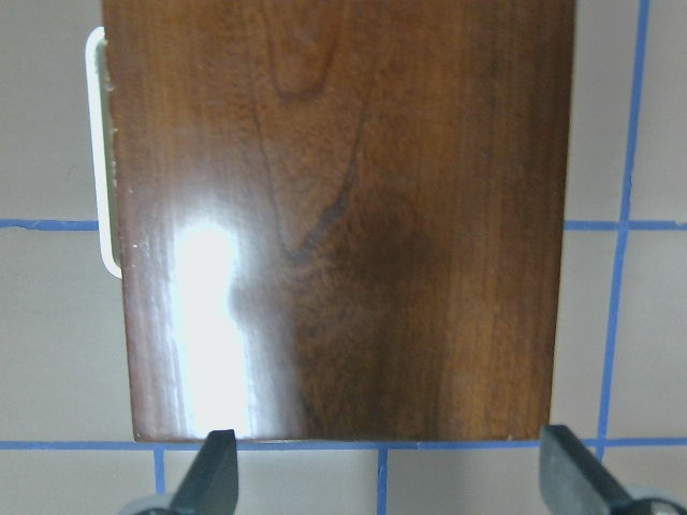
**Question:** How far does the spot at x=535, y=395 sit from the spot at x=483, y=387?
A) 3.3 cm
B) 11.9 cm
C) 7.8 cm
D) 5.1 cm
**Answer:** A

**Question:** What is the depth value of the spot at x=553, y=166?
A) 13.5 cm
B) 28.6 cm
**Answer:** B

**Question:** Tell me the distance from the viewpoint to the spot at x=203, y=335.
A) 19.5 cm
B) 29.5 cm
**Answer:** B

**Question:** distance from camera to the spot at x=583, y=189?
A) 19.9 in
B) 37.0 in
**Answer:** A

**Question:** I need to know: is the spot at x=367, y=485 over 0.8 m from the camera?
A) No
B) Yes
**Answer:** A

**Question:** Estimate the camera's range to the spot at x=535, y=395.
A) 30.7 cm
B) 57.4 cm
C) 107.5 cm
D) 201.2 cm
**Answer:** A

